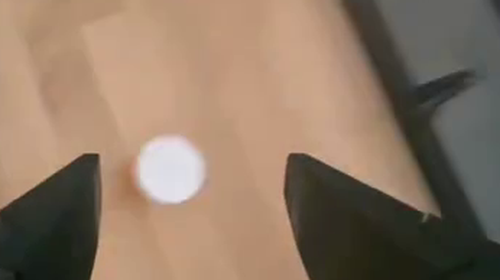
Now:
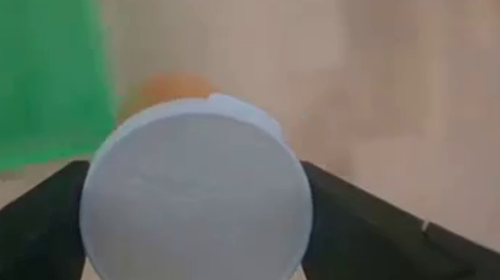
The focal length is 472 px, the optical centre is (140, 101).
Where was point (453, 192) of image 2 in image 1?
[163, 47]
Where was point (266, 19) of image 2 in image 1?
out of view
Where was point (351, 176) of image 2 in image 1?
[84, 52]
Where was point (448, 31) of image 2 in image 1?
out of view
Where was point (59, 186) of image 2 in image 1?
on the gripper
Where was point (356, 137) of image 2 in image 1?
[79, 23]
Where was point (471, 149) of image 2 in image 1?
[166, 14]
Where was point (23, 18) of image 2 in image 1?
out of view
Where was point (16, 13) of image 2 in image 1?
out of view
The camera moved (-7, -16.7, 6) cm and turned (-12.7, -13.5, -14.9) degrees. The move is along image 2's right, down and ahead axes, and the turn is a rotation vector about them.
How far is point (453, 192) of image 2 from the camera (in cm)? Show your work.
Same point in image 1: (163, 47)
Lens distortion: small
With the camera's turn undone = (163, 47) rotated by (12.7, 13.5, 14.9) degrees = (311, -44)
Shift in y = -44 - 192 = -236 px
Pixels from centre = -44 - 101 = -145 px
Depth = (focal length * move down - pixels from centre * move ahead) / shift = (472 * (-16.7) - (-145) * 6) / (-236) = (-7882.4 - (-870)) / (-236) = -7012.4 / (-236) = 29.7 cm
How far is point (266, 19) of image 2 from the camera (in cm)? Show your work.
Same point in image 1: out of view, so can't triangulate
Depth: about 29.5 cm
